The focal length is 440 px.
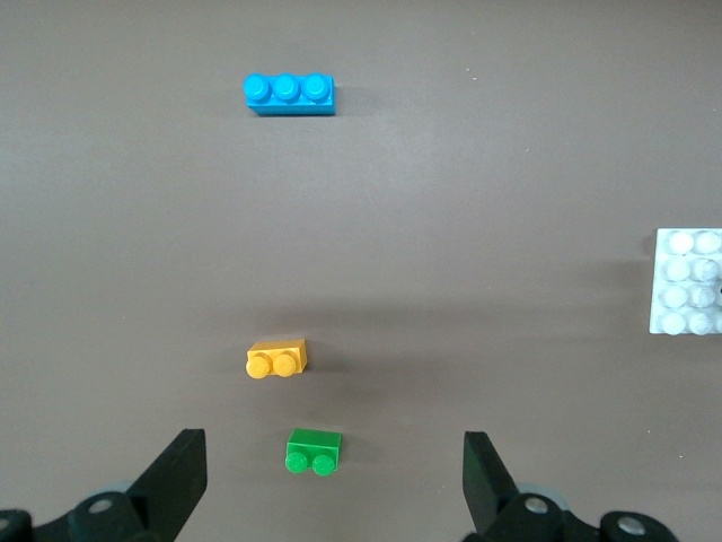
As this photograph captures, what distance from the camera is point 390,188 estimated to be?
0.52m

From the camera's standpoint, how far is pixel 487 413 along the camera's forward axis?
55.4 centimetres

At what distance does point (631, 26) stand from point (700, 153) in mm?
165

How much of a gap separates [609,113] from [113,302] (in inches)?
25.15

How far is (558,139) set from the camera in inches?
19.89

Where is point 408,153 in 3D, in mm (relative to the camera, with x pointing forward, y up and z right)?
(512, 144, 52)

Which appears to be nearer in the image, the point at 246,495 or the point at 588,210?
the point at 588,210

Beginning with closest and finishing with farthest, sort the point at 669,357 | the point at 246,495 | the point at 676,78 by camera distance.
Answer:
the point at 676,78 → the point at 669,357 → the point at 246,495

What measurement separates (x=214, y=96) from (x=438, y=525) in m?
0.61

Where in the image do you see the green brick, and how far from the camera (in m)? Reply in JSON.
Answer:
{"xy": [314, 445], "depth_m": 0.527}

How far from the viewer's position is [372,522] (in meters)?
0.58

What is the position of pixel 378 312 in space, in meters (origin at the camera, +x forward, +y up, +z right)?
(0.539, -0.045, 0.017)

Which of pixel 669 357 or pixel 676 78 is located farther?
pixel 669 357

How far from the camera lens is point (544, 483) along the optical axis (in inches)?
22.26

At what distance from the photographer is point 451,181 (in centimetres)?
51.5

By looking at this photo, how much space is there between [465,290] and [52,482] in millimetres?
602

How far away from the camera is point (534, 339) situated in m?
0.54

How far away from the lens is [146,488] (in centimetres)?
11.4
